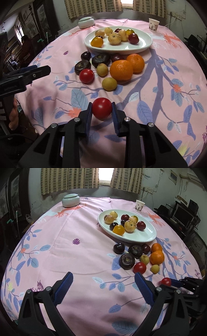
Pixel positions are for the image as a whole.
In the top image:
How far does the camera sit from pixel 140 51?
0.617 ft

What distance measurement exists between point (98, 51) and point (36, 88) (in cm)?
22.6

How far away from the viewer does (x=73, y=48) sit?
0.30m

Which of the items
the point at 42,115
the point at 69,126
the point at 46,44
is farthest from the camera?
the point at 46,44

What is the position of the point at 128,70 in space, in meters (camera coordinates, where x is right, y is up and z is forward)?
(0.046, 0.025, 0.135)

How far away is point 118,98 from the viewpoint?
141mm

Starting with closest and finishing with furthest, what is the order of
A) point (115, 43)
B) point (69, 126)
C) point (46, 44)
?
point (69, 126), point (115, 43), point (46, 44)

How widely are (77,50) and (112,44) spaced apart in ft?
0.43

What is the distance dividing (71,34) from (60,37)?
0.318 ft

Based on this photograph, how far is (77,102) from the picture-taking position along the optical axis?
146 mm

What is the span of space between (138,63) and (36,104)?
0.855ft

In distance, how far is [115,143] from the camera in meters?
0.08

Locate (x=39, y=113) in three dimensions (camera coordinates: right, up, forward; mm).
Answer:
(-142, -66, 129)

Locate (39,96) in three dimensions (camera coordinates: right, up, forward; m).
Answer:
(-0.168, -0.033, 0.164)

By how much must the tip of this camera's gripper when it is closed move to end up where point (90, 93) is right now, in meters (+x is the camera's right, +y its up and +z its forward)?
(-0.025, 0.018, 0.026)

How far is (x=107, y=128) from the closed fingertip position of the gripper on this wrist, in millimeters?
38

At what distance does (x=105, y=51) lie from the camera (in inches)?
7.80

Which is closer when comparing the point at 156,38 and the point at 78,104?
the point at 78,104

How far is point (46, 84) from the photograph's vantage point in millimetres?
196

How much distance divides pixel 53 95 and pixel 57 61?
15.8 cm

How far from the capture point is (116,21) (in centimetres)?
50.6

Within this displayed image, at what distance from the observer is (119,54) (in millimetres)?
198

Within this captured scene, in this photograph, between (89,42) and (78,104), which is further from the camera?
(89,42)

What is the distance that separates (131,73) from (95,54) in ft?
0.48

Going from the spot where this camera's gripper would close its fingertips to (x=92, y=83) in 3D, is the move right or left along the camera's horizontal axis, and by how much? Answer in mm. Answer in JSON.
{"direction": "left", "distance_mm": 22}

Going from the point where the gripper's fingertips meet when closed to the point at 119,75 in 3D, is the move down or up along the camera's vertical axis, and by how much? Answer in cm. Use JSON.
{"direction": "up", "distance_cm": 5.3}
